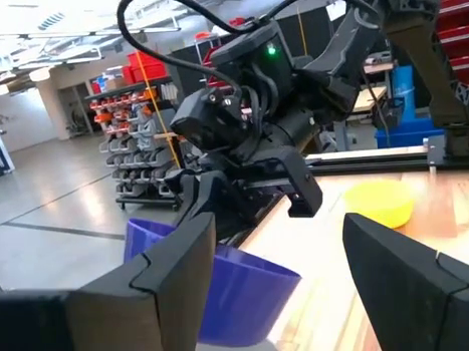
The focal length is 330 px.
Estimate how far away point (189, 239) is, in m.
0.084
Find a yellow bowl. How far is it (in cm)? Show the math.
Pixel: (377, 199)
Edges: (352, 188), (412, 211)
Apparent size = √((412 - 352)² + (211 - 188)²) = 64 px
Physical size ≈ 11.6 cm
Distance from the camera = focal length · physical size / apparent size = 330 · 11.6 / 64 = 59.8 cm
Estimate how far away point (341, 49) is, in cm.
37.9
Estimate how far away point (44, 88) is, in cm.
593.8
